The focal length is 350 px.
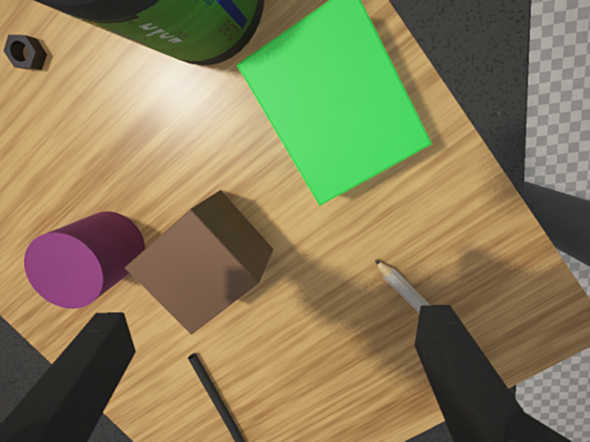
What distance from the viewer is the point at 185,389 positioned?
0.249 metres

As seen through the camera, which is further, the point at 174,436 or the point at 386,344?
the point at 174,436

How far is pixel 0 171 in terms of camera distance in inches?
8.49

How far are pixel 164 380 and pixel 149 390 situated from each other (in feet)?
0.051

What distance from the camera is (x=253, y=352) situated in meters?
0.235

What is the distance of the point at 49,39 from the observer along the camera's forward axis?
191mm

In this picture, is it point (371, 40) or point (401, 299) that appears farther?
point (401, 299)

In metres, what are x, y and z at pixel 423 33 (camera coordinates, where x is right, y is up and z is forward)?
(0.064, 0.094, 0.175)

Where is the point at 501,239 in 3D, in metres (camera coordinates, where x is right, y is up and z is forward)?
(0.118, -0.011, 0.199)

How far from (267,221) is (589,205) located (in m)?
0.561

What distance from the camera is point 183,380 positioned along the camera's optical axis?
0.810 feet

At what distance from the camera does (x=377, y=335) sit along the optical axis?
0.733ft

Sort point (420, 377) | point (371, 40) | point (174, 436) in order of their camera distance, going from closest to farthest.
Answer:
point (371, 40)
point (420, 377)
point (174, 436)

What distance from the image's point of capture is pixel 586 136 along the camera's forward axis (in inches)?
37.33

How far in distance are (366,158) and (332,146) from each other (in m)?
0.016

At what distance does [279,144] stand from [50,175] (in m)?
0.143

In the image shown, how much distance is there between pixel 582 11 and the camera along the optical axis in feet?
2.858
